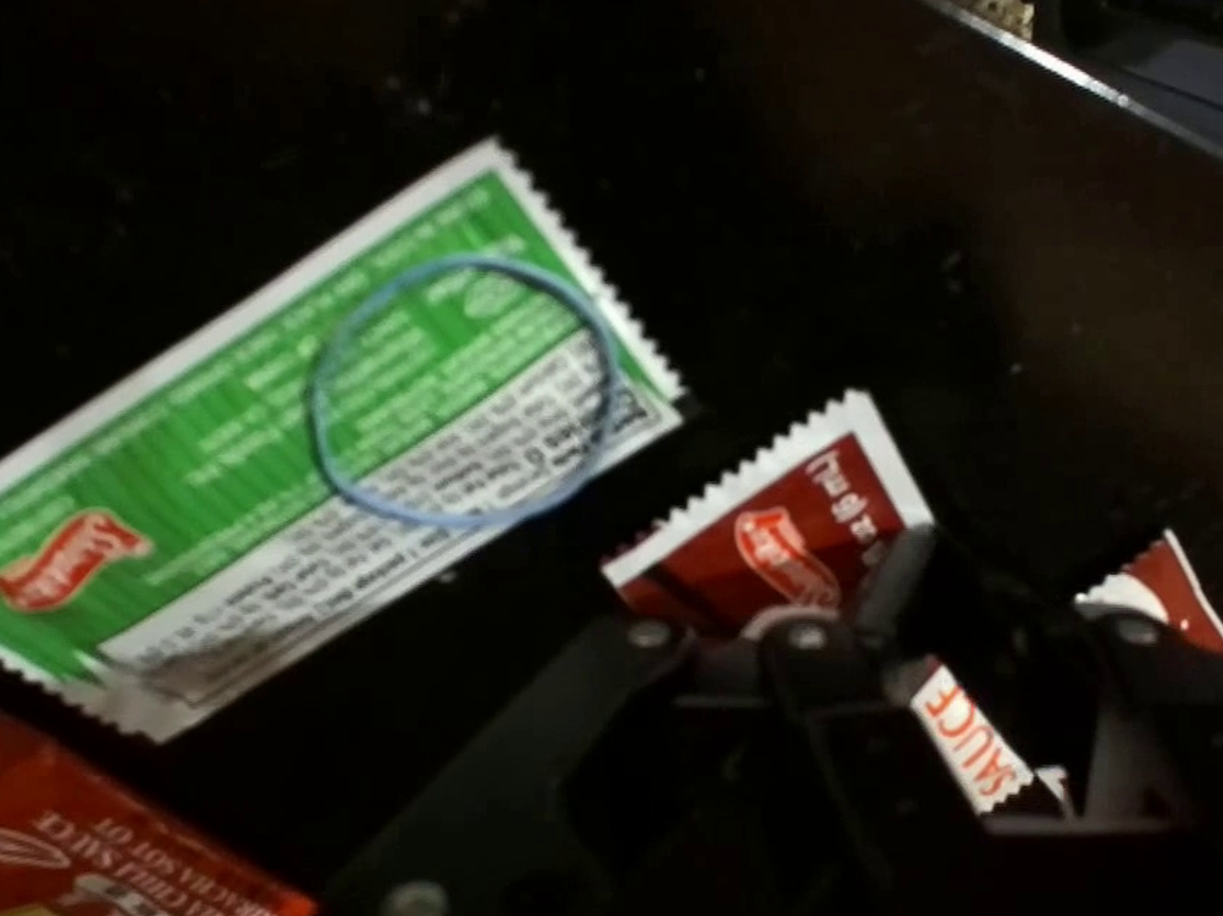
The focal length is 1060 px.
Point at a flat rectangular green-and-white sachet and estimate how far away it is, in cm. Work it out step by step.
Position in the image: (267, 451)
Edge pixels: (7, 666), (596, 271)
Apparent size = sqrt((596 - 7)^2 + (666 - 271)^2) = 709 px
True size ≈ 9.5 cm
Distance = focal length * true size / apparent size = 1060 * 9.5 / 709 = 14.2 cm
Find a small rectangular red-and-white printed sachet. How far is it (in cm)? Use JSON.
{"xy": [762, 524], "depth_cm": 15.3}
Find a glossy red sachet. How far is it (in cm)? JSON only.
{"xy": [64, 877], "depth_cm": 15.6}
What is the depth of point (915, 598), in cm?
15.0
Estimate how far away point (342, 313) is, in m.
0.13
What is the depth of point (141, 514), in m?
0.13
